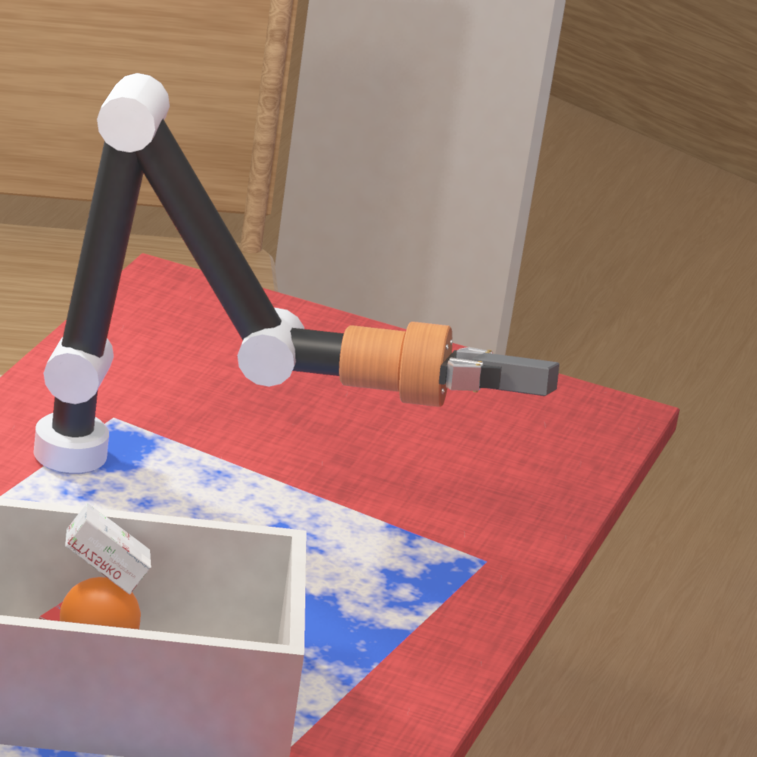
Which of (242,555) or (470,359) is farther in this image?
(470,359)

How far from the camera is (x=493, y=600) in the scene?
286.3 centimetres

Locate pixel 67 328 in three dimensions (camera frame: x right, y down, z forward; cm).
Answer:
(-29.7, -4.7, 291.4)

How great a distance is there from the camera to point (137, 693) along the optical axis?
2534mm

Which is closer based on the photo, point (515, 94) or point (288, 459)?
point (288, 459)

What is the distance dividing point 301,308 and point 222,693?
881 mm

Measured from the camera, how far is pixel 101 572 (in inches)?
101.52

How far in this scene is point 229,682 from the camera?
2.530m

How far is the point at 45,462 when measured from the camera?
2.964 metres

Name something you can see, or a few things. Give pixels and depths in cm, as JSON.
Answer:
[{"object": "box", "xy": [108, 548], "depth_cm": 257.6}]

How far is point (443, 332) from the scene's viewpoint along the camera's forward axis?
285.7 cm

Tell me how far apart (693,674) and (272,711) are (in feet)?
5.227

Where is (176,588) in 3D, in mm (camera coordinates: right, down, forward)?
(-180, 187, 2707)

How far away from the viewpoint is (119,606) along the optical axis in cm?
258.4

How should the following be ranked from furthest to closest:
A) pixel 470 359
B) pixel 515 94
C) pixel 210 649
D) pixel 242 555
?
pixel 515 94 → pixel 470 359 → pixel 242 555 → pixel 210 649

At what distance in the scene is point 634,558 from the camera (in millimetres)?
4297

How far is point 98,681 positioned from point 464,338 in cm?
209.6

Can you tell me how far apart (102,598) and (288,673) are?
7.00 inches
